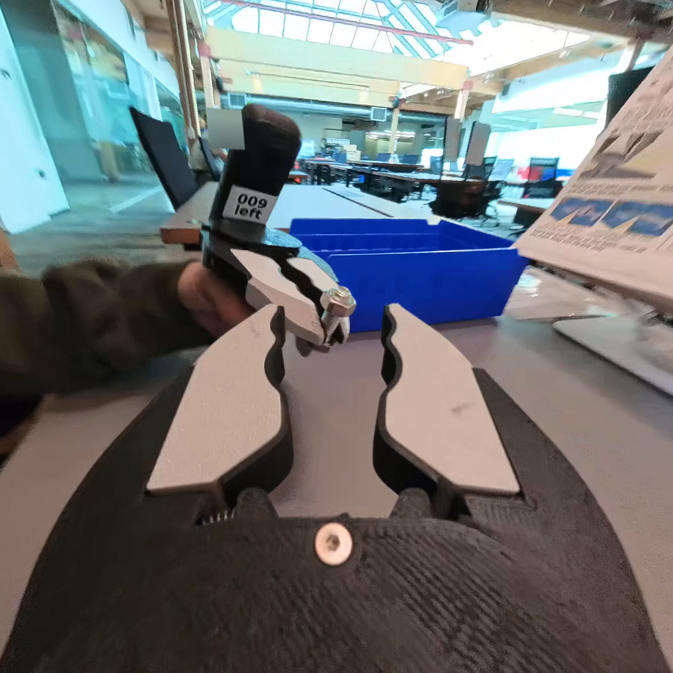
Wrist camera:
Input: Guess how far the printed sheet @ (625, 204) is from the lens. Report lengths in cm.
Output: 33.0
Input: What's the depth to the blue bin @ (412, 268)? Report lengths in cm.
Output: 35.3
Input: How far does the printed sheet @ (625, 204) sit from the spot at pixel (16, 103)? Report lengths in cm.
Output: 558.6
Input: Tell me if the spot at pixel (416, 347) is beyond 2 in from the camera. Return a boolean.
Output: true
